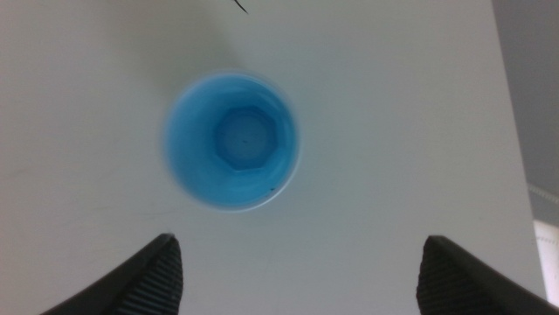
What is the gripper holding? The gripper isn't holding anything.
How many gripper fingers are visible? Two
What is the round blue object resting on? It is on a plain, light grey surface.
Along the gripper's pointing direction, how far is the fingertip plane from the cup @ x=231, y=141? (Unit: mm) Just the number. 162
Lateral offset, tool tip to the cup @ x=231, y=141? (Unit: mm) 39 left
